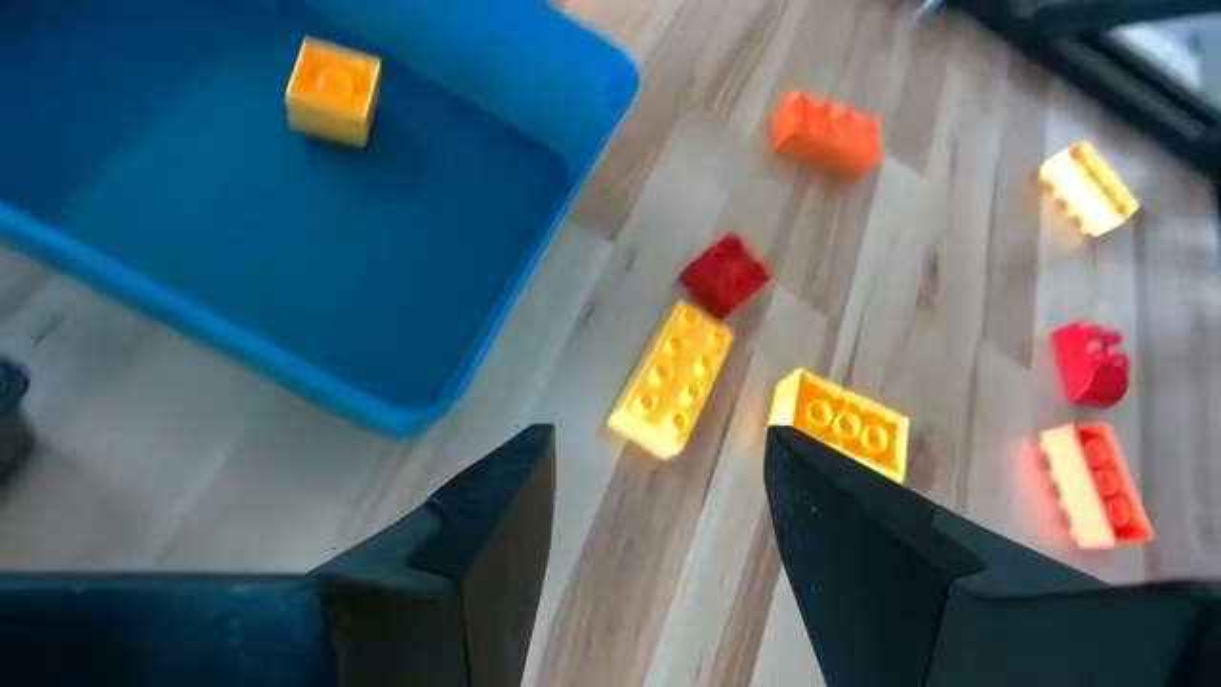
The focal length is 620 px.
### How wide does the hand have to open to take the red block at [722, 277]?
3.4cm

